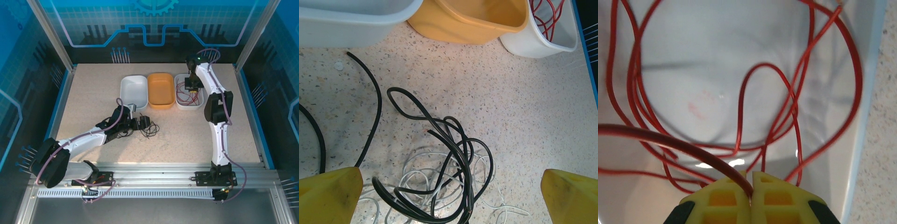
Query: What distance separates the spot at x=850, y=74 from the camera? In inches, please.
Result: 5.9 in.
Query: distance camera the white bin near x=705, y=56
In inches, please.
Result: 5.5 in.
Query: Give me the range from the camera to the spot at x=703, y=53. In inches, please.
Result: 5.4 in.
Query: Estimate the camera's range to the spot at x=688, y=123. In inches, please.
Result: 6.2 in.
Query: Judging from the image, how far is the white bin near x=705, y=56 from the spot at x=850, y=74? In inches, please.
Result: 4.6 in.
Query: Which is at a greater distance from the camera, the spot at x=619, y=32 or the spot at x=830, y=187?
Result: The spot at x=830, y=187.
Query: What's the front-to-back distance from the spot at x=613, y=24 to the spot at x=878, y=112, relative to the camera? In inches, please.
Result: 1.9 in.
